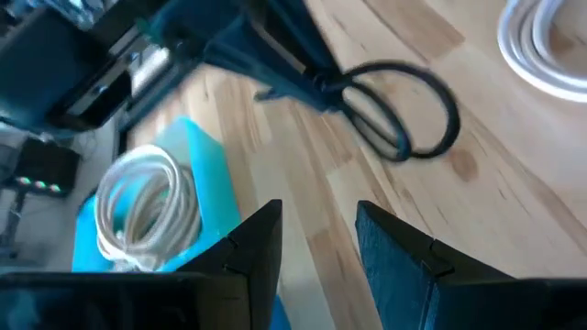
farther item, the spot at 54,36 vs the spot at 457,146: The spot at 457,146
depth at the spot at 321,240: 28.6 cm
distance camera to the spot at 332,102: 14.6 cm
the spot at 233,249 depth value: 6.8 cm
viewer distance to the spot at 74,179: 302.5 cm
the spot at 128,137 depth (from camera): 61.5 cm
